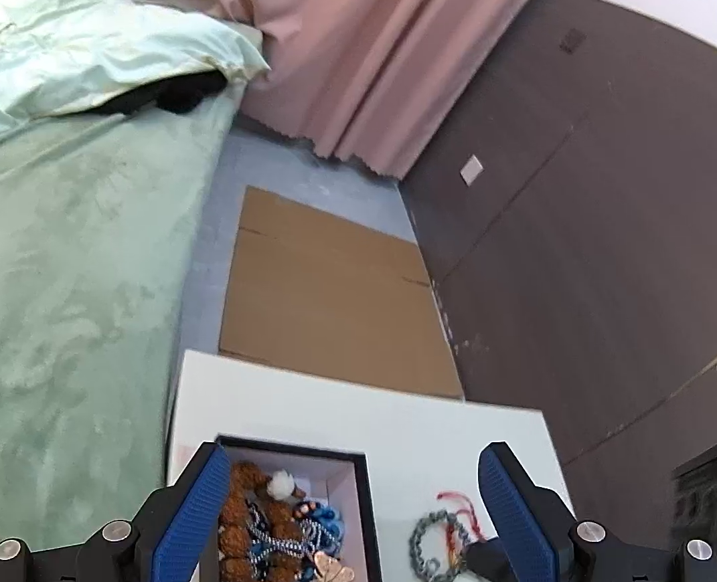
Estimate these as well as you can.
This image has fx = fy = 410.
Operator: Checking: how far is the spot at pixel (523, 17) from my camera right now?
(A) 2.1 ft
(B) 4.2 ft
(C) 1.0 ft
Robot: B
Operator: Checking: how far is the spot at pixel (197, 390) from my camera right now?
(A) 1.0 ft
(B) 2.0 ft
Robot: A
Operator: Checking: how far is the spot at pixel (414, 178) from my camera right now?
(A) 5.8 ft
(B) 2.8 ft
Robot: A
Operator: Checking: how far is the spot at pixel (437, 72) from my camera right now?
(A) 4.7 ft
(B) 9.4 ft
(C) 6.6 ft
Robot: A
